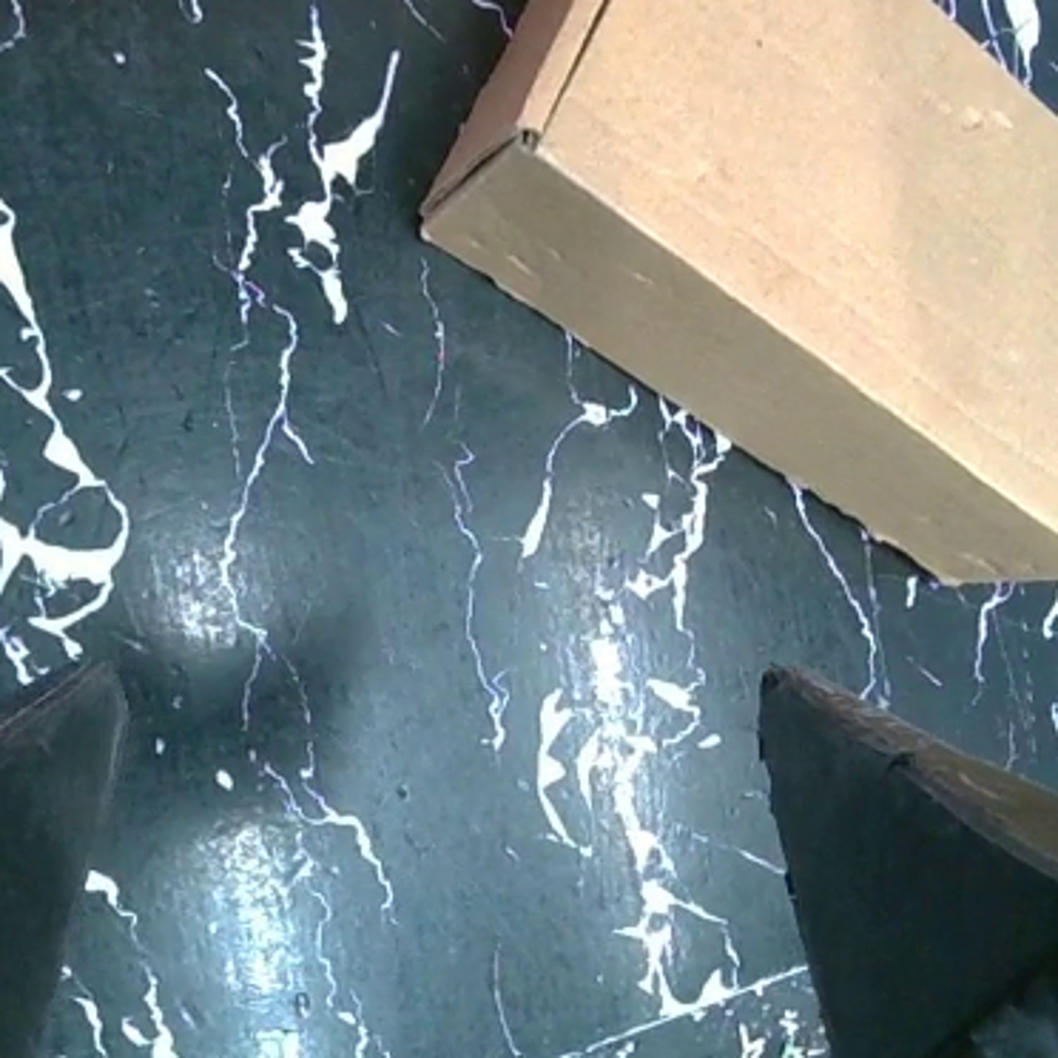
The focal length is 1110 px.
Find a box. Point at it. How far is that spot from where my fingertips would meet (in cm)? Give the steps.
Where the fingertips would meet: at (433, 683), depth ≈ 14.9 cm
Box: at (738, 157), depth ≈ 22.3 cm
Forward = object depth - fingertip depth = 22.3 - 14.9 = 7.4 cm
Right of the fingertips ≈ 6.1 cm
Down from the fingertips ≈ -9.6 cm
Straight-line distance = √(forward² + right² + down²) = √(7.4² + 6.1² + (-9.6)²) = 13.6 cm
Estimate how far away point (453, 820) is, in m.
0.25
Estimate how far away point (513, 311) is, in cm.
26.0
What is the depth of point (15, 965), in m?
0.12
